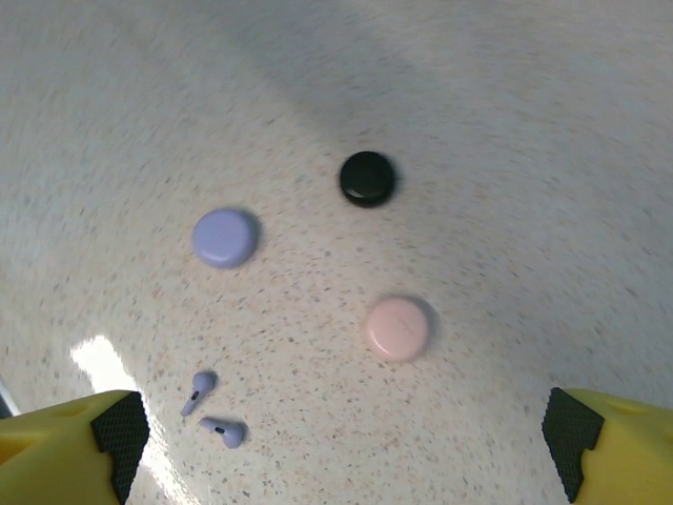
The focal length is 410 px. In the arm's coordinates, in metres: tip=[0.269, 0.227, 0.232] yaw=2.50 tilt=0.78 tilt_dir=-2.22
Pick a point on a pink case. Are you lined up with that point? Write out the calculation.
Pink case: pixel (399, 328)
Where the gripper would land, going straight down: (340, 398)
Offset right in the image ≈ 0.043 m
Offset up in the image ≈ 0.048 m
Image right, in the arm's axes = (cos(yaw), sin(yaw)) = (cos(2.50), sin(2.50)) = (-0.801, 0.598)
Image up, in the arm's axes = (-sin(yaw), cos(yaw)) = (-0.598, -0.801)
Move = offset right · image right + offset up · image up = 0.043 · (-0.801, 0.598) + 0.048 · (-0.598, -0.801) = (-0.063, -0.013) m
Goal = tip + move = (0.269, 0.227) + (-0.063, -0.013) = (0.206, 0.214) m
Length of the move = √((-0.063)² + (-0.013)²) = 0.064 m
Lined up (within 0.02 m)? 0.064 ≥ 0.02, so no
